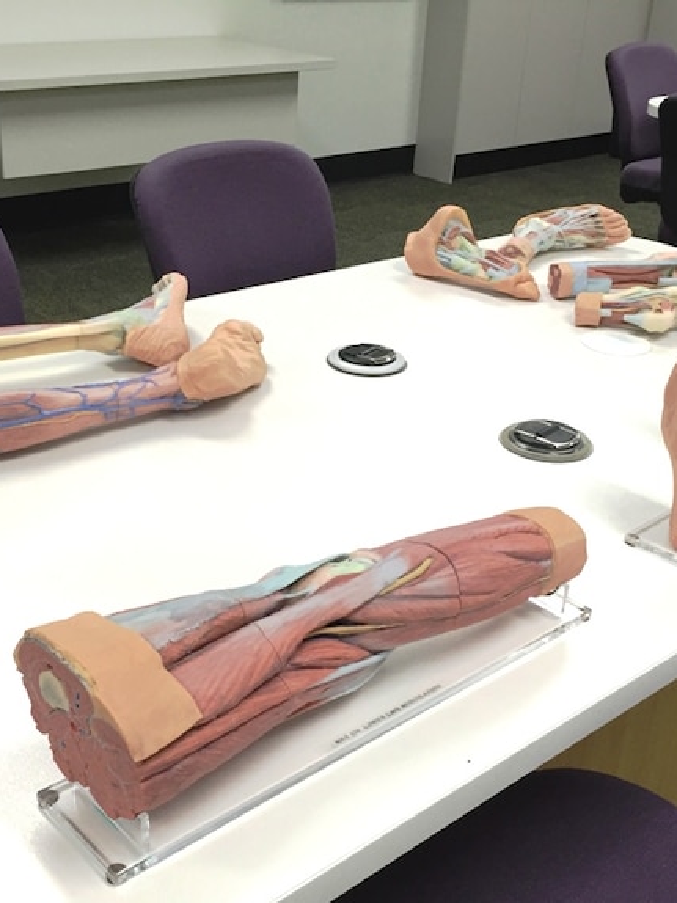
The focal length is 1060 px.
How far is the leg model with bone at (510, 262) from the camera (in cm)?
178.0
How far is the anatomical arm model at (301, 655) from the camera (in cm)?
74.1
